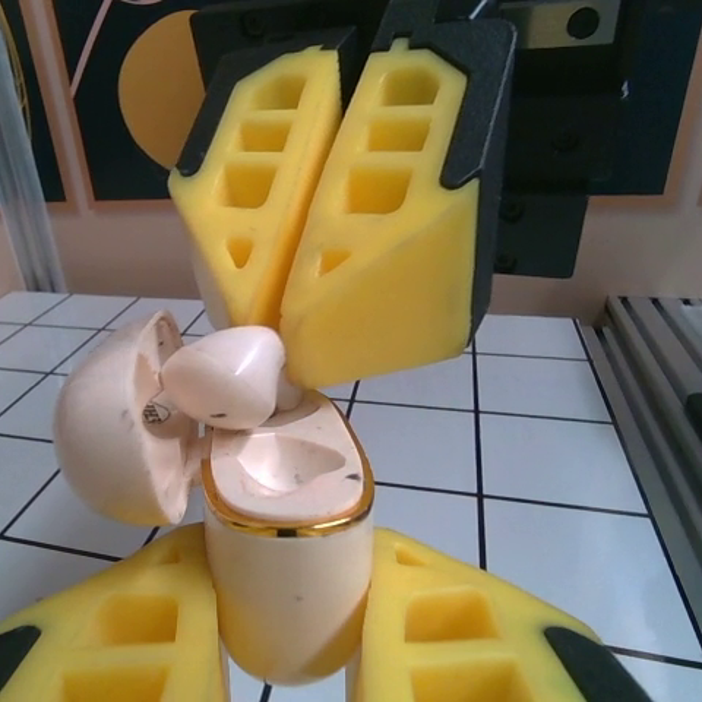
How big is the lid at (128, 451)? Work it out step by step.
Actual size ≈ 2.5 cm
Opposite edges: (109, 339), (141, 524)
Apparent size = √((141 - 109)² + (524 - 339)²) = 188 px
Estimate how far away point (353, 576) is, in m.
0.068
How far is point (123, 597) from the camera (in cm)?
7.0
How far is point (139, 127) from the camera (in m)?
0.705
